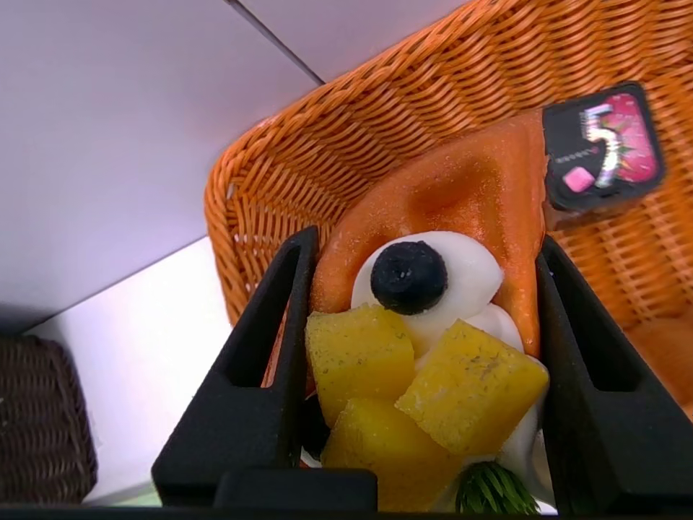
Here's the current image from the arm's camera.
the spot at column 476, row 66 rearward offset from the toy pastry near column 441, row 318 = 0.132 m
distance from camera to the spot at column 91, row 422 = 0.407 m
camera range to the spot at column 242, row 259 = 0.254 m
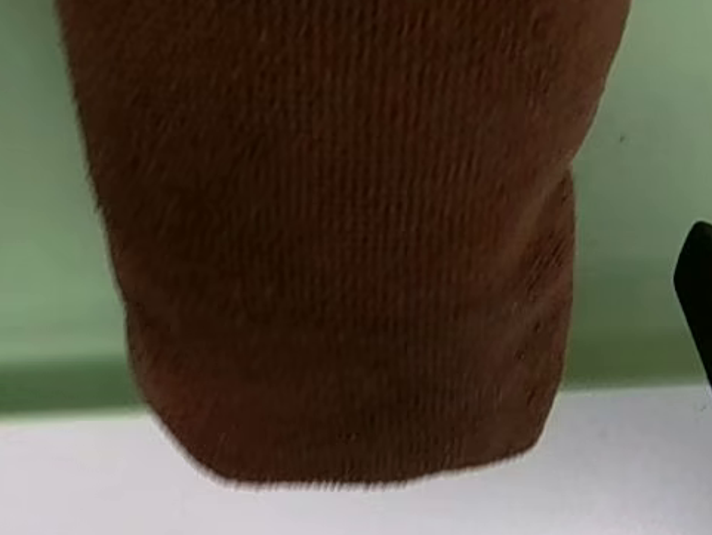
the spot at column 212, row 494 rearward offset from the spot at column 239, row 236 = 0.107 m
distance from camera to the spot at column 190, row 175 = 0.123 m
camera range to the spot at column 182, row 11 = 0.109 m
